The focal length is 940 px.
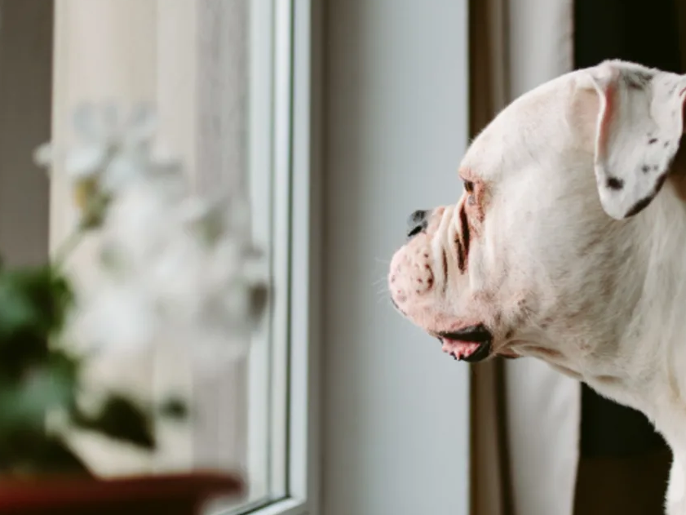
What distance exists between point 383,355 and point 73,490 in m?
1.10

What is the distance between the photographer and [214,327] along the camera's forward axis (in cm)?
32

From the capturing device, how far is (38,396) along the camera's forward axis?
0.97 feet

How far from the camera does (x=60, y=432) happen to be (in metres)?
0.32

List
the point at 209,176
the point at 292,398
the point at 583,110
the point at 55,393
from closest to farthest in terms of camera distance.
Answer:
1. the point at 55,393
2. the point at 583,110
3. the point at 209,176
4. the point at 292,398

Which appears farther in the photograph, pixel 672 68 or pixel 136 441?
pixel 672 68

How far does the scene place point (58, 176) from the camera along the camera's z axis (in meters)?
0.59

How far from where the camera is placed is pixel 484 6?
145cm

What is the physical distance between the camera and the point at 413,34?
55.5 inches

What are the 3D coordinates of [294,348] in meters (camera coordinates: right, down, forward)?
(-0.07, 0.13, 1.35)

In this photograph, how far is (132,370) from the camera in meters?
0.55

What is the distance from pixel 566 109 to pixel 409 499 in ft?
2.36

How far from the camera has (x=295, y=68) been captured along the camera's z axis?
1.39 m

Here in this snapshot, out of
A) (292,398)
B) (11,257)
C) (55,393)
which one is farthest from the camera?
(292,398)

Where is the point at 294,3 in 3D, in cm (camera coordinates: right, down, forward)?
(-7, -37, 140)

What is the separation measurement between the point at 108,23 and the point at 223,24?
0.39m

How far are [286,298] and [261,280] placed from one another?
985 mm

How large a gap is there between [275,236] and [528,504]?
1.76ft

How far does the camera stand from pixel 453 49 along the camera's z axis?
4.55 ft

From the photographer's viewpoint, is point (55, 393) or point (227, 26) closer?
point (55, 393)

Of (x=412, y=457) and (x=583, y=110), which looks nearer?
(x=583, y=110)

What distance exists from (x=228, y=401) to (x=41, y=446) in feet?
2.84

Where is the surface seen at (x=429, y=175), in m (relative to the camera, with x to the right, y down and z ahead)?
(0.13, -0.12, 1.37)
